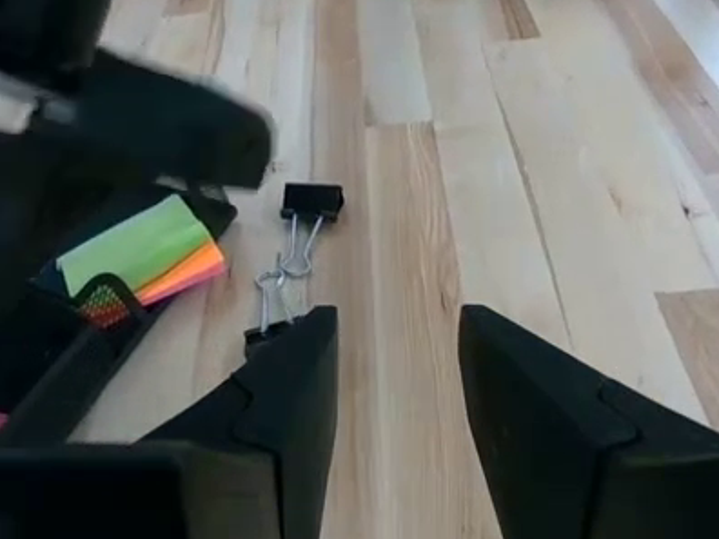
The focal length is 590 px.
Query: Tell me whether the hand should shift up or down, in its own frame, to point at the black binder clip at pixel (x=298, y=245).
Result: You'd move down.
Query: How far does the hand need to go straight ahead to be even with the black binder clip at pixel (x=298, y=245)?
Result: Around 8.1 inches forward.
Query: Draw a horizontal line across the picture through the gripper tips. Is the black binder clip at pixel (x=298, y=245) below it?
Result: No.
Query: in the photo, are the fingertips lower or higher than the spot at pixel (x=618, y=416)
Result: The fingertips are higher in the photo.
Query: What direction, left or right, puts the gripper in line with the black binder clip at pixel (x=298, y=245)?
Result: Left, as far as I can tell.
